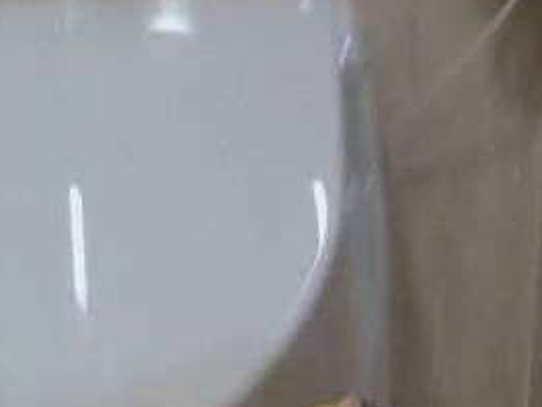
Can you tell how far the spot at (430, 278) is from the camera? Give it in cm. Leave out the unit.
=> 88.1
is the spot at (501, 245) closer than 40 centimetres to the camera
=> No.
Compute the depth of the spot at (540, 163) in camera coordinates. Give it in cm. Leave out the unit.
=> 83.1
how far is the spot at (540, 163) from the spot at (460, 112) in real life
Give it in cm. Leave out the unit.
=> 11.9
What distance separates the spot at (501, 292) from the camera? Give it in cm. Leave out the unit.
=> 87.6
